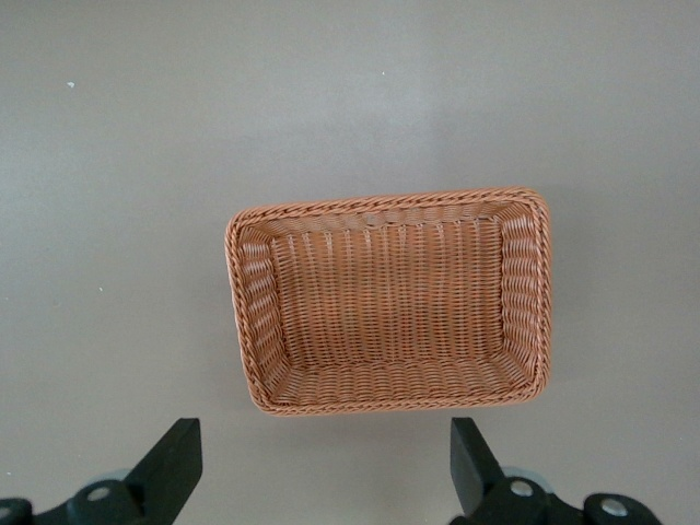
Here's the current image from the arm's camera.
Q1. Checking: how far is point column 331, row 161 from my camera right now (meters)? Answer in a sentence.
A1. I'd estimate 0.484 m.

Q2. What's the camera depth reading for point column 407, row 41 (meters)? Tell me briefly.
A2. 0.457 m from the camera.

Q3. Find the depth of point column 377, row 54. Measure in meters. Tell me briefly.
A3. Depth: 0.461 m.

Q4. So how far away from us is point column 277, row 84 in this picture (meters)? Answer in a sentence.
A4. It's 0.471 m away.

